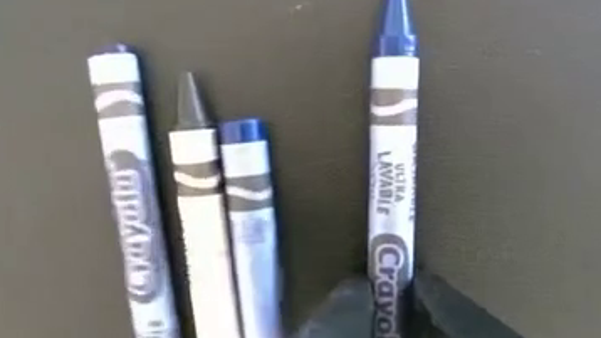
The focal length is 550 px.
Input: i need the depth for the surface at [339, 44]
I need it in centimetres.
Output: 10.0
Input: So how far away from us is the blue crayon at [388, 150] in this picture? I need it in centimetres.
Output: 9.2
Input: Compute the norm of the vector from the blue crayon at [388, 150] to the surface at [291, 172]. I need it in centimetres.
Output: 2.1
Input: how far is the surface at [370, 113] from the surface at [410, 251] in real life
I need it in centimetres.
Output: 2.5
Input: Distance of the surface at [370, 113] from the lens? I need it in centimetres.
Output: 9.4
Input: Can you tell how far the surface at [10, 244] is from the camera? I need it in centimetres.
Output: 11.0
